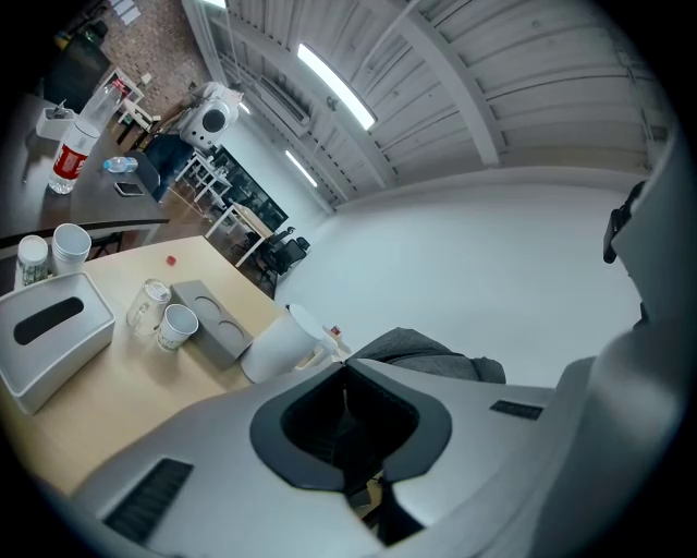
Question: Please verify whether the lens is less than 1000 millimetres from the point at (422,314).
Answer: yes

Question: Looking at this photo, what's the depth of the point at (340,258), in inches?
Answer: 79.4 inches

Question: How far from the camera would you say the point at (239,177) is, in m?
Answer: 3.620 metres

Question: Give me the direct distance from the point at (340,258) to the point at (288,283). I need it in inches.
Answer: 48.0 inches

